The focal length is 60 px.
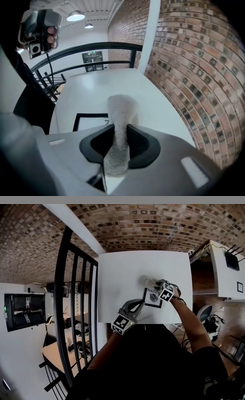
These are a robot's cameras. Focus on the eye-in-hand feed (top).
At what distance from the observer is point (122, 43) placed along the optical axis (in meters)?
0.490

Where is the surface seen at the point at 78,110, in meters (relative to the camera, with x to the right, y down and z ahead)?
(-0.173, 0.054, 0.194)

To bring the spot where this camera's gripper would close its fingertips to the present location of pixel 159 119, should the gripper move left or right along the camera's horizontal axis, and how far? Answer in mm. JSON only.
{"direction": "right", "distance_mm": 154}

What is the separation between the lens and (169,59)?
0.387 meters

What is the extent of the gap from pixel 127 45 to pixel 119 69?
36.2cm

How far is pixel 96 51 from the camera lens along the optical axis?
343.5cm

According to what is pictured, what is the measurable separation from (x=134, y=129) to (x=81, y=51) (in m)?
0.765

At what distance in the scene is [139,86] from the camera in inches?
12.72

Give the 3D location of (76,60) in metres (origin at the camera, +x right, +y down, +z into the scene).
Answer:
(-3.267, -2.518, 3.053)

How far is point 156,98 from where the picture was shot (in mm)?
273

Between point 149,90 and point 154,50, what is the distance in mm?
574

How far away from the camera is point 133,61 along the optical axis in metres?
0.703

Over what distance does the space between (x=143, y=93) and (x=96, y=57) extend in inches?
200.45

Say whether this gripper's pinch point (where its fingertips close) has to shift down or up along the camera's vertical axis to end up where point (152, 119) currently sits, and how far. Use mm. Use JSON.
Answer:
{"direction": "down", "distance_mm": 37}

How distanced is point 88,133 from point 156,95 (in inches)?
13.23

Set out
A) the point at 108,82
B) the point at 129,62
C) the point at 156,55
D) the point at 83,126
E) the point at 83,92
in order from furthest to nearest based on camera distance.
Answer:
the point at 129,62 > the point at 156,55 > the point at 108,82 > the point at 83,92 > the point at 83,126

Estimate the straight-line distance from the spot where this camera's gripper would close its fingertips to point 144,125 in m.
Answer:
0.122

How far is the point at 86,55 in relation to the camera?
11.241 feet

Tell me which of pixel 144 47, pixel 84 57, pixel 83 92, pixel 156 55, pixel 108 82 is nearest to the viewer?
pixel 83 92

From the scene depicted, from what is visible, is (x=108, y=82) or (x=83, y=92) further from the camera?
(x=108, y=82)

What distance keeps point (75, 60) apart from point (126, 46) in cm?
459.1

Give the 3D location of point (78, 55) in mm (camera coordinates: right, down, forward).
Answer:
(-3189, -2980, 3017)

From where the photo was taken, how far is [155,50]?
0.496 m

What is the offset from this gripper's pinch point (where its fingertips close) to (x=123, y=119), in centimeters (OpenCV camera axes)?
(0.9, -0.9, 0.0)

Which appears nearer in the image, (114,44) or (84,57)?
(114,44)

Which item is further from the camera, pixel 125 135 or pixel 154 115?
pixel 154 115

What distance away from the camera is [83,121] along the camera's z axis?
0.170 m
